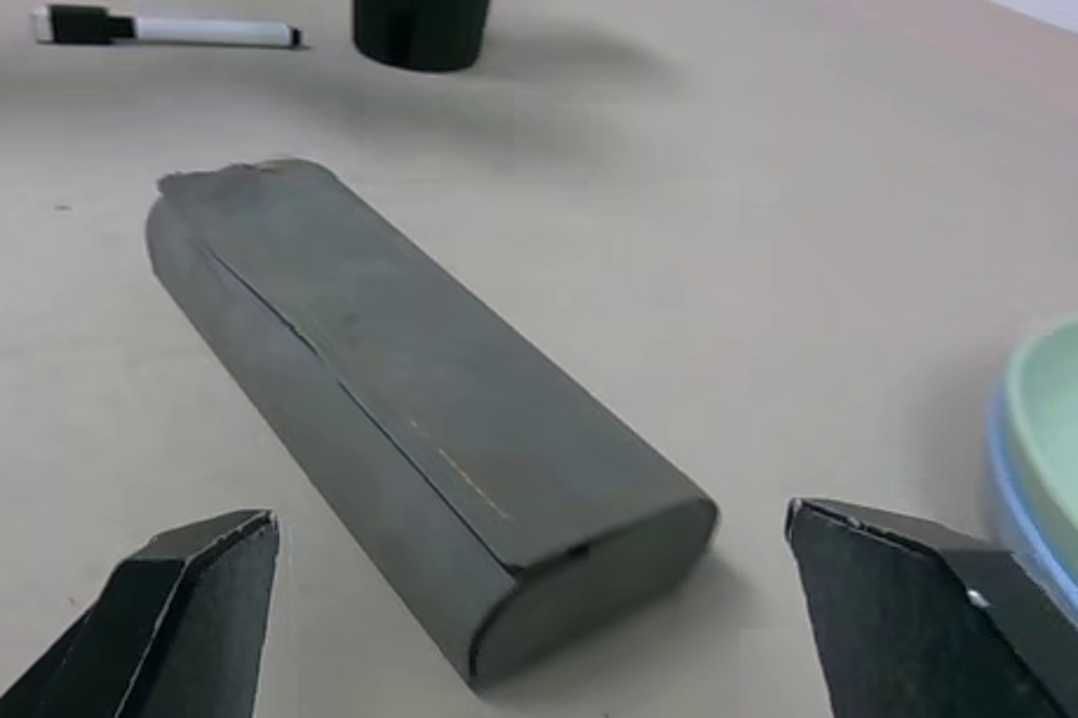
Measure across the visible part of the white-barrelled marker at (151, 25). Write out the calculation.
Real span ≈ 10.3 cm
Edge pixels: (33, 23), (299, 29)
Span in the image = sqrt((299 - 33)^2 + (29 - 23)^2) = 266 px
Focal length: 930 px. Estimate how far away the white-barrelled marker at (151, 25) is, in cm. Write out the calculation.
Distance from the camera = focal length * real span / span in the image = 930 * 10.3 / 266 = 36.0 cm
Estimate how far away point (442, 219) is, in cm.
28.6
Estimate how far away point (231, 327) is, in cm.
20.4
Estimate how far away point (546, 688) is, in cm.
16.1
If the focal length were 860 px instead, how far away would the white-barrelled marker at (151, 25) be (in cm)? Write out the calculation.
Distance from the camera = focal length * real span / span in the image = 860 * 10.3 / 266 = 33.3 cm
